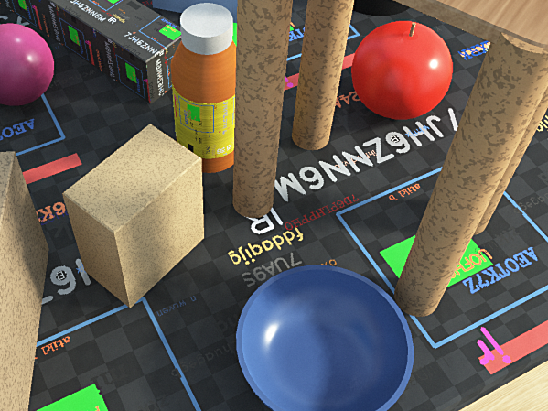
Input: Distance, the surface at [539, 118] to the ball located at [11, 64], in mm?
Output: approximately 327 millimetres
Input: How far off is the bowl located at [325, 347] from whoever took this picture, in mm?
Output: approximately 409 millimetres
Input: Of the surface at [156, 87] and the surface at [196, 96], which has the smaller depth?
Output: the surface at [196, 96]
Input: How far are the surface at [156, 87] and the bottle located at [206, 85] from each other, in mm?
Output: approximately 103 millimetres
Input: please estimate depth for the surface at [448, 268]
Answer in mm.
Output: approximately 386 millimetres
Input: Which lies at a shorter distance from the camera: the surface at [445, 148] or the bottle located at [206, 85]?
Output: the bottle located at [206, 85]
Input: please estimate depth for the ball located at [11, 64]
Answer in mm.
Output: approximately 467 millimetres
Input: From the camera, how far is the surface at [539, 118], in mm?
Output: approximately 381 millimetres
